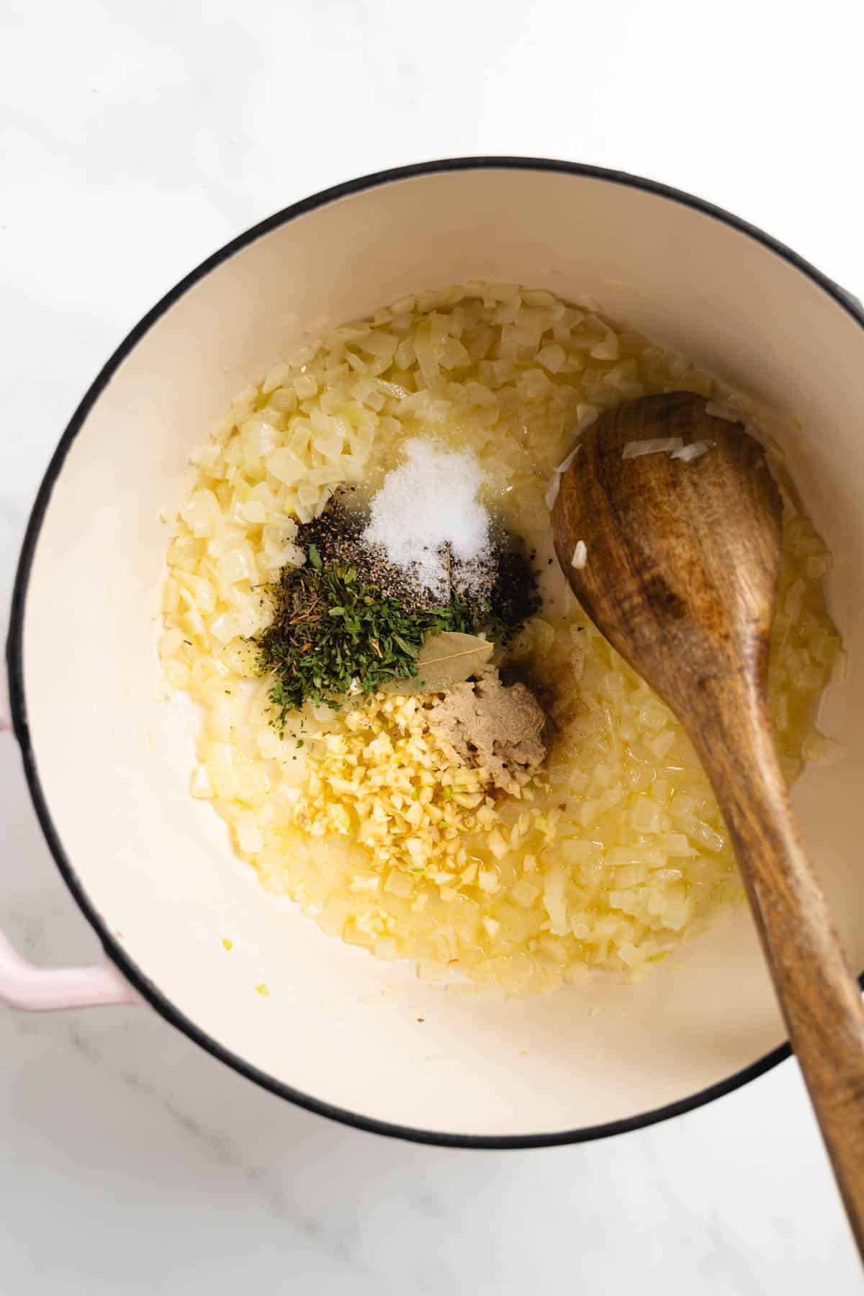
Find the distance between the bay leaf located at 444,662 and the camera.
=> 36.1 cm
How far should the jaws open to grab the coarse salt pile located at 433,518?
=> 2.9 cm
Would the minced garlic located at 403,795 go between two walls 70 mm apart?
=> Yes
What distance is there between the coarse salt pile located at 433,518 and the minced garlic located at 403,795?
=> 6.7 cm
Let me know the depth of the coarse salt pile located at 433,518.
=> 35.9 cm
